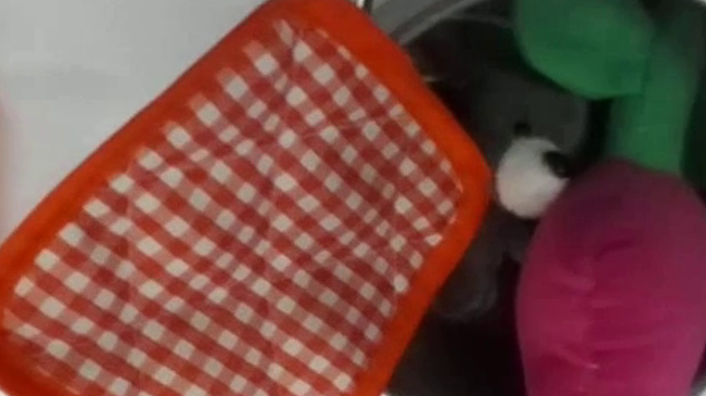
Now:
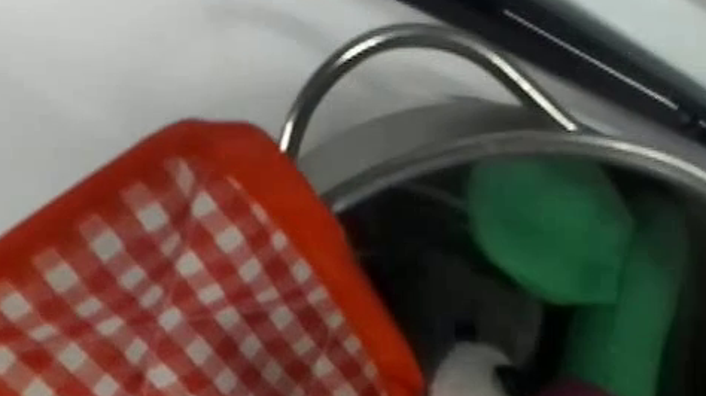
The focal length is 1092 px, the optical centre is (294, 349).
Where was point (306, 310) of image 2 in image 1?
[389, 123]
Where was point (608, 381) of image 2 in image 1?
[640, 155]
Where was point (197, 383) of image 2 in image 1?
[312, 185]
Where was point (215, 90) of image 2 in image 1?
out of view
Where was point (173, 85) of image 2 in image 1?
out of view
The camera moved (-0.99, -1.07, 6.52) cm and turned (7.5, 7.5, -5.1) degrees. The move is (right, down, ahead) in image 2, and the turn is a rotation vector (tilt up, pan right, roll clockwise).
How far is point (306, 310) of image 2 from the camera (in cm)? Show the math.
In image 1: (389, 123)
Lens distortion: small
Corrected for the turn = (389, 123) rotated by (-7.5, -7.5, 5.1) degrees = (258, 272)
Disparity in x = 258 - 306 = -48 px
Pixels from centre = 258 - 294 = -36 px
Depth = (focal length * move right - pixels from centre * move ahead) / disparity = (1092 * (-0.99) - (-36) * 6.52) / (-48) = (-1081.08 - (-234.72)) / (-48) = -846.36 / (-48) = 17.6 cm
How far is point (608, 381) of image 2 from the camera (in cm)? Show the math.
In image 1: (640, 155)
Lens distortion: small
Corrected for the turn = (640, 155) rotated by (-7.5, -7.5, 5.1) degrees = (494, 328)
Disparity in x = 494 - 608 = -114 px
Pixels from centre = 494 - 294 = 200 px
Depth = (focal length * move right - pixels from centre * move ahead) / disparity = (1092 * (-0.99) - 200 * 6.52) / (-114) = (-1081.08 - 1304) / (-114) = -2385.08 / (-114) = 20.9 cm
